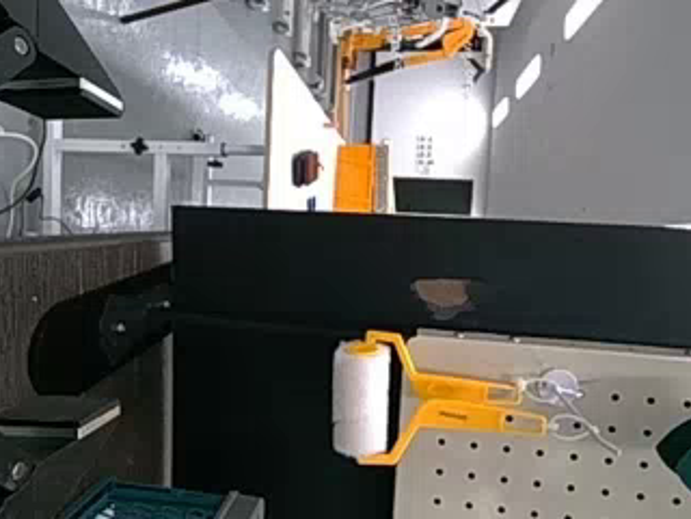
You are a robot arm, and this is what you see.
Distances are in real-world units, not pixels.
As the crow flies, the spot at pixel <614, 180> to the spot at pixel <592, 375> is 3.54 m.
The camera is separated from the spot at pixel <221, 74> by 2.52 m.
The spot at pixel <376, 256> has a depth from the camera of 0.48 m.
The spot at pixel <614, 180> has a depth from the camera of 3.43 m.
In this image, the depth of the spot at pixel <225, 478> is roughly 0.53 m.
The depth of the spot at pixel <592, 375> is 0.42 m.
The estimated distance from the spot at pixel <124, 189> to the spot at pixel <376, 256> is 1.53 m.
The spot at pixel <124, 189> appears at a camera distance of 1.72 m.
